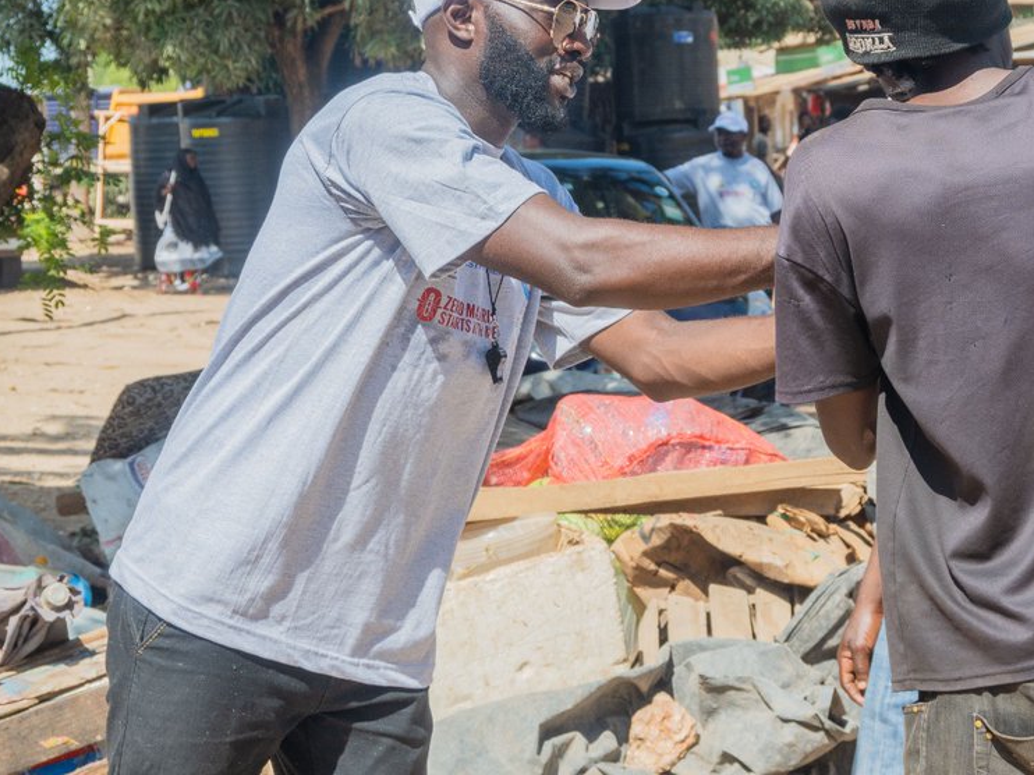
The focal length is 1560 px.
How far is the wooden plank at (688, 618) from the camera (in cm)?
499.6
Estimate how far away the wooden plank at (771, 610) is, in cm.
497.3
